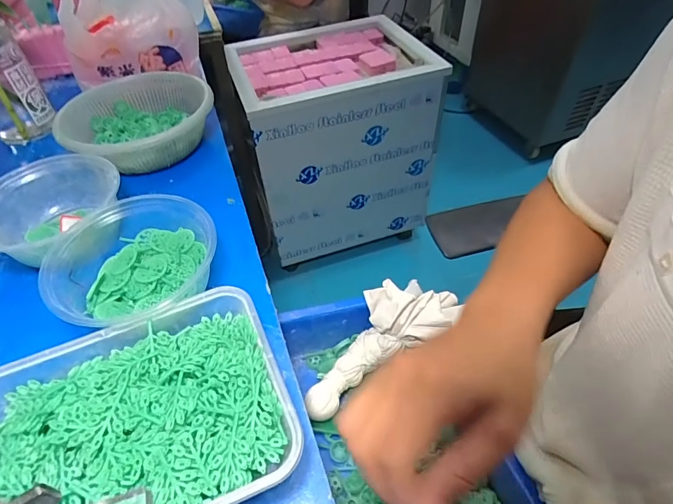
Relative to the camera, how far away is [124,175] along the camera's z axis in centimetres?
48.4

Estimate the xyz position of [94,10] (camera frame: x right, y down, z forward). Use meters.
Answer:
(-0.363, -0.363, 0.592)

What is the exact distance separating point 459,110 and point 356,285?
3.664 feet

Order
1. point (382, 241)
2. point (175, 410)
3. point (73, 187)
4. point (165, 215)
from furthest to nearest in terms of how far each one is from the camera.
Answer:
point (382, 241) > point (73, 187) > point (165, 215) > point (175, 410)

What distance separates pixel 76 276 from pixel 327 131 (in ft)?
2.456

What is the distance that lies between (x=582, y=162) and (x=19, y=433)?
1.402ft

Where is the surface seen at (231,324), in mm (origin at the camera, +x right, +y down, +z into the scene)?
(-82, 56, 308)

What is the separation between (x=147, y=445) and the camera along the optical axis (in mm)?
247

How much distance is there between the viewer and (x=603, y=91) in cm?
141.1

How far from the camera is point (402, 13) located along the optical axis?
2285mm

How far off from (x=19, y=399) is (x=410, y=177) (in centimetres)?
106.5

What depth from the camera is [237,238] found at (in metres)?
0.415

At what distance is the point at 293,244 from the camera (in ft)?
4.042

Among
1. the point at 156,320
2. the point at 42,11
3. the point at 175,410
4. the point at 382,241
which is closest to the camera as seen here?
the point at 175,410

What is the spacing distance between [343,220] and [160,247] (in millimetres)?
886

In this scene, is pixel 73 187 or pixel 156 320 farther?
pixel 73 187

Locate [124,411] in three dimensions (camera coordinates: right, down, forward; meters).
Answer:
(-0.139, 0.105, 0.258)

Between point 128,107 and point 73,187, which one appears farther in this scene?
point 128,107

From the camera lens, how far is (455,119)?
6.390 feet

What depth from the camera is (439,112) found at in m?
1.061

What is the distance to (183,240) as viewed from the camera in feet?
1.208

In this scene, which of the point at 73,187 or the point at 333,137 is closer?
the point at 73,187

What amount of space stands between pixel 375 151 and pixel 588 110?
906 millimetres
